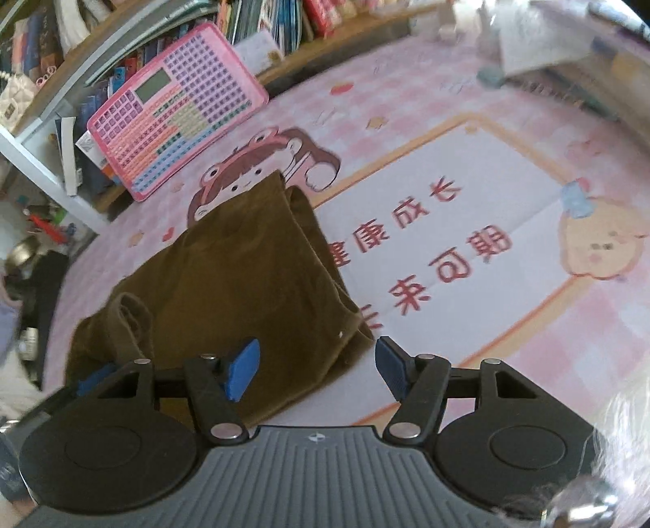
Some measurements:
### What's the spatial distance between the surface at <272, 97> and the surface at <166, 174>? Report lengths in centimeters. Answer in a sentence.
As the crow flies, the surface at <272, 97> to the surface at <166, 174> is 23.9 centimeters.

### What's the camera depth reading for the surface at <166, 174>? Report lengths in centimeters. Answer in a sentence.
The picture puts the surface at <166, 174> at a depth of 49.3 centimeters.

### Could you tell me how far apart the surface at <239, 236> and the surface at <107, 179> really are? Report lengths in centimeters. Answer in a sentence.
The direct distance between the surface at <239, 236> and the surface at <107, 179> works out to 53.7 centimeters.

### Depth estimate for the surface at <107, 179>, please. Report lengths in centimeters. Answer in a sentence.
The scene depth at the surface at <107, 179> is 56.0 centimeters.

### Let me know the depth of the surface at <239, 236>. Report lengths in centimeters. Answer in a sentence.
The distance from the camera to the surface at <239, 236> comes out to 26.6 centimeters.

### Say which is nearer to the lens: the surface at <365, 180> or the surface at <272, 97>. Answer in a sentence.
Looking at the surface at <365, 180> and the surface at <272, 97>, what sits nearer the lens is the surface at <365, 180>.

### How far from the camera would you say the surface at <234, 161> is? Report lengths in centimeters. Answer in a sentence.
In this image, the depth of the surface at <234, 161> is roughly 41.0 centimeters.

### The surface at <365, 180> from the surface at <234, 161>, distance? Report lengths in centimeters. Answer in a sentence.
The straight-line distance between the surface at <365, 180> and the surface at <234, 161> is 22.5 centimeters.

